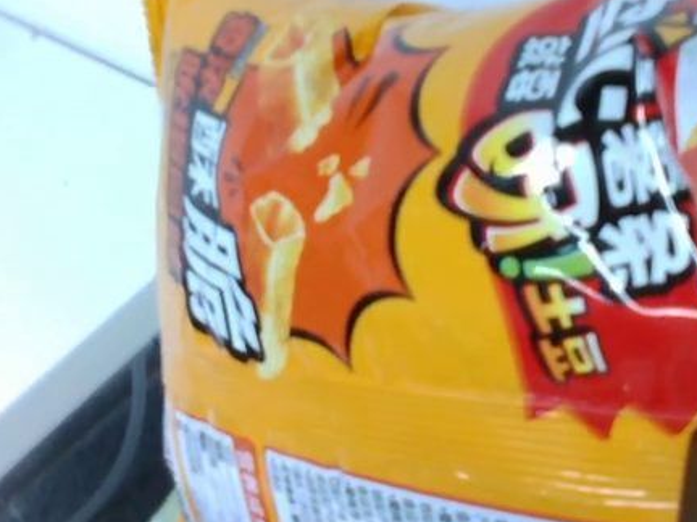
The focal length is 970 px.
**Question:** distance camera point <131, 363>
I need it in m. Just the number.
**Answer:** 0.697

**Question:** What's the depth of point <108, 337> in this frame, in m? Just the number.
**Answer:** 0.667

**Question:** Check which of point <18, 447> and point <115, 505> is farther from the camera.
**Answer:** point <18, 447>

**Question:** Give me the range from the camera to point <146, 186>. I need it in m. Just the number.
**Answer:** 0.694

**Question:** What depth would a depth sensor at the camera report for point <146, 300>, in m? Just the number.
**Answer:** 0.676

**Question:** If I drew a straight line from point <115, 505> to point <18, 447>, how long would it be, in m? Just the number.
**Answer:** 0.129

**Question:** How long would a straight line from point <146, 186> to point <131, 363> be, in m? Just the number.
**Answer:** 0.127

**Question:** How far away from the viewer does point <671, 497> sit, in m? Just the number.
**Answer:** 0.118

